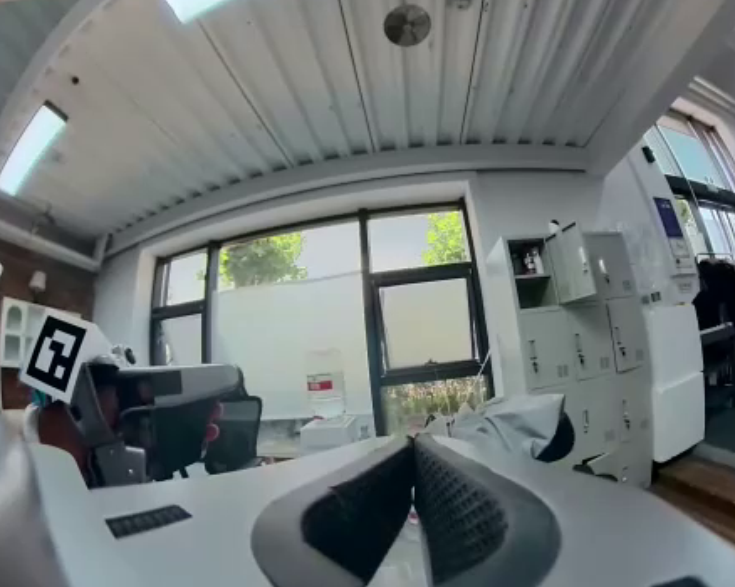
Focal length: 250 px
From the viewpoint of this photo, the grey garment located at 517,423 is 0.4 metres away.
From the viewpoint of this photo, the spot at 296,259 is 2.6 metres away.
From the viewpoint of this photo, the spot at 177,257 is 3.0 metres away.
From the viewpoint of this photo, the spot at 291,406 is 2.3 metres away.
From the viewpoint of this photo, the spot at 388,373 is 2.2 metres away.
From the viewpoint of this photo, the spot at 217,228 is 2.6 metres away.
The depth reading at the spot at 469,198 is 2.1 metres.
